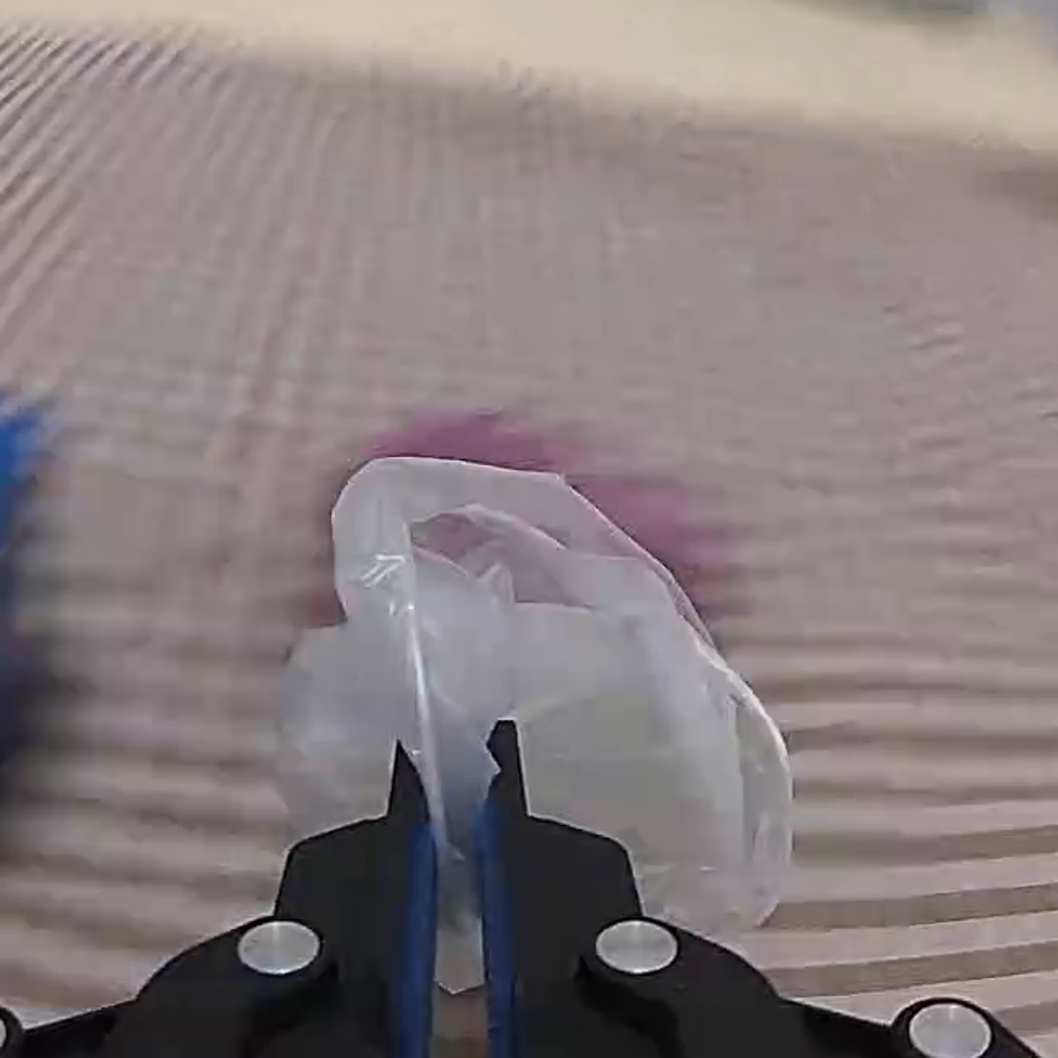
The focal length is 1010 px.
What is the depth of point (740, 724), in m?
0.129
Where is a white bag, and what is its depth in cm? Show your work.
Position in the image: (487, 596)
Opposite edges: (280, 755), (720, 657)
Apparent size = √((720 - 280)² + (755 - 657)²) = 451 px
Actual size ≈ 5.9 cm
Depth = focal length · actual size / apparent size = 1010 · 5.9 / 451 = 13.2 cm
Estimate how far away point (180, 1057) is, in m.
0.062
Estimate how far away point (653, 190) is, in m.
0.399
